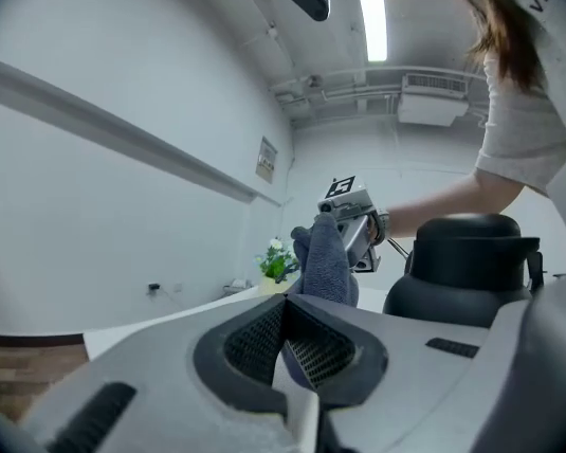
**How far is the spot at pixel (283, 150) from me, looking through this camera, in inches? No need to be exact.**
About 97 in.

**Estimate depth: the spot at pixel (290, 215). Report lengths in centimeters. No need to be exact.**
About 257 cm.

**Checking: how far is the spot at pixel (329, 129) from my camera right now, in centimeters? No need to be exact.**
About 249 cm.

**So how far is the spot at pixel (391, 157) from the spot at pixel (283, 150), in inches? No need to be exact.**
About 68 in.

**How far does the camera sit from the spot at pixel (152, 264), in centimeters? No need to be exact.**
About 103 cm.

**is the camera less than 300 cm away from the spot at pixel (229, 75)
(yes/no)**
Yes.

